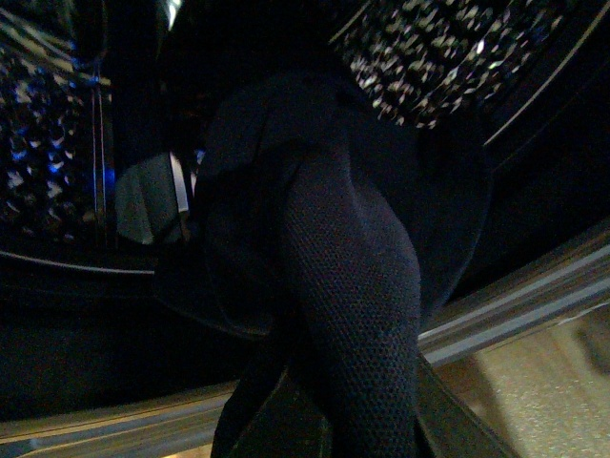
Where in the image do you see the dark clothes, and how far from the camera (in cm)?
[353,277], 6.5 cm

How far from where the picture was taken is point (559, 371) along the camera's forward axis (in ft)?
1.728

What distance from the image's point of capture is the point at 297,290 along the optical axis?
0.220 feet

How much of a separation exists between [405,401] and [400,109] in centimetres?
43.8

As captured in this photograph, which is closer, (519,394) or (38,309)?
(38,309)

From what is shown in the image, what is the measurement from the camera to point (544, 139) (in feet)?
0.769

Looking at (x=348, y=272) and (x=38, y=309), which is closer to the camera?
(x=348, y=272)

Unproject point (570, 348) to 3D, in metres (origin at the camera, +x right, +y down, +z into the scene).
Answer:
(0.379, 0.163, 0.537)

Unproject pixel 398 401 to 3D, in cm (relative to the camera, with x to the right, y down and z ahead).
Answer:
(1.5, 2.7, 6.1)

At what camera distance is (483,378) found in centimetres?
53.7

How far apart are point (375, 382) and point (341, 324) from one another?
1.0 cm

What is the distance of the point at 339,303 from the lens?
6.3 cm

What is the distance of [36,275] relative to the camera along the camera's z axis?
0.215 meters

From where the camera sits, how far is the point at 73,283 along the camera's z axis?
0.229 m

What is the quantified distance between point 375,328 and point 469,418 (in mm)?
20

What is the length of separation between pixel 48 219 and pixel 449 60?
0.429 meters

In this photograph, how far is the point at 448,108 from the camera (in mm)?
408
